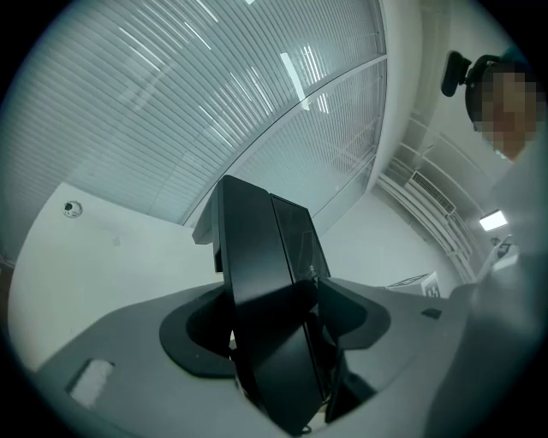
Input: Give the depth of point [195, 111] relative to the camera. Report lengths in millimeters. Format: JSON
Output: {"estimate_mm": 294}
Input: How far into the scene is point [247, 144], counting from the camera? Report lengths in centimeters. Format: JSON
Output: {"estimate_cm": 46.3}
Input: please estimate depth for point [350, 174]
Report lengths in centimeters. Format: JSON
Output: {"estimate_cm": 122.1}
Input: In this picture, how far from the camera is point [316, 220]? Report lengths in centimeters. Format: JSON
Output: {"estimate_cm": 153.0}
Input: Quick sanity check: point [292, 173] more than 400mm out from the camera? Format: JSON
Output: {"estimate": true}
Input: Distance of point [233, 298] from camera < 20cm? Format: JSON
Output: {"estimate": true}
